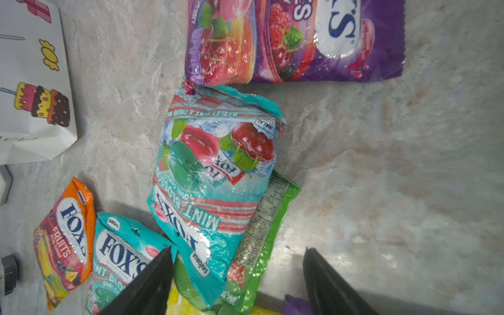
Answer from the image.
Toward the orange packet @ (x=63, y=235) in the image: is the bagged purple packet @ (x=254, y=41) moved up or down?
[A] up
[B] down
B

Is the bagged purple packet @ (x=254, y=41) closer to the camera than the orange packet @ (x=63, y=235)? Choose closer if so, farther if not.
[A] closer
[B] farther
A

To back off from the orange packet @ (x=63, y=235), should the gripper slide right or left?
[A] left
[B] right
B

